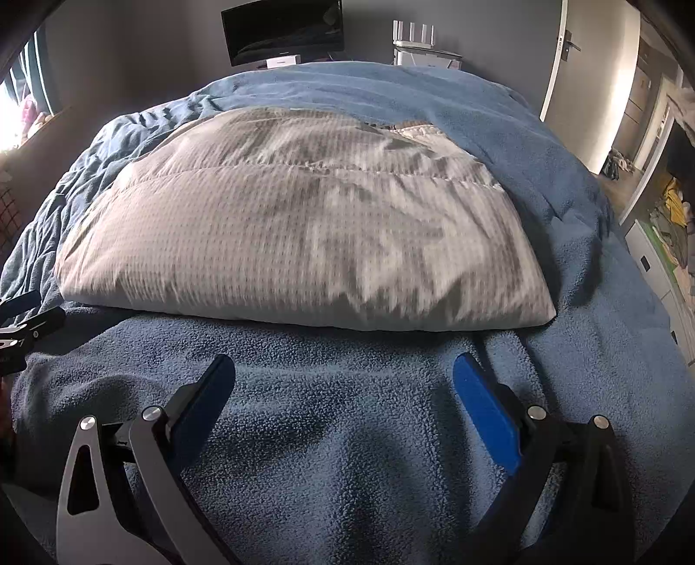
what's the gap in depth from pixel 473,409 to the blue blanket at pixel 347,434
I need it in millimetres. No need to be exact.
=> 54 mm
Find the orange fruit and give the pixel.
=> This photo doesn't show any orange fruit.
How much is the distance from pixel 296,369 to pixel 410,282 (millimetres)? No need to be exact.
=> 96 mm
